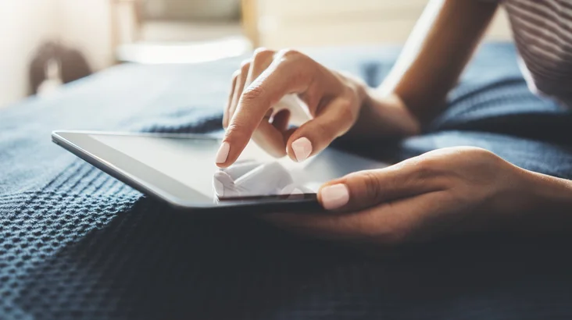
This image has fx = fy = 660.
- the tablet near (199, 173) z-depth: 42.0 cm
